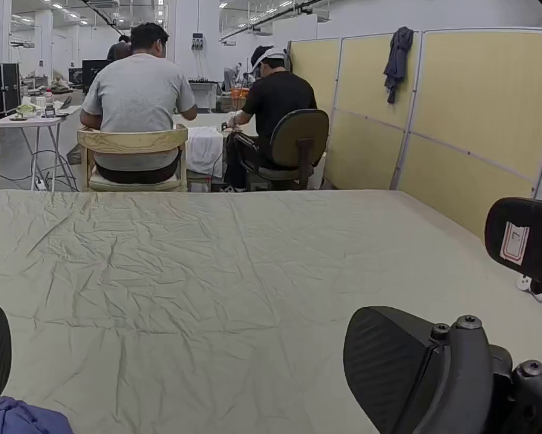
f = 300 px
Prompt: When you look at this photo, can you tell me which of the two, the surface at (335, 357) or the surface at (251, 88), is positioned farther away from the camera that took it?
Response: The surface at (251, 88), by depth.

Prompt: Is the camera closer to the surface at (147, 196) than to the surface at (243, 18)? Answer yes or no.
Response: Yes

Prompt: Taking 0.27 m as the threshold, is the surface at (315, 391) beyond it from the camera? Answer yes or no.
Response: Yes

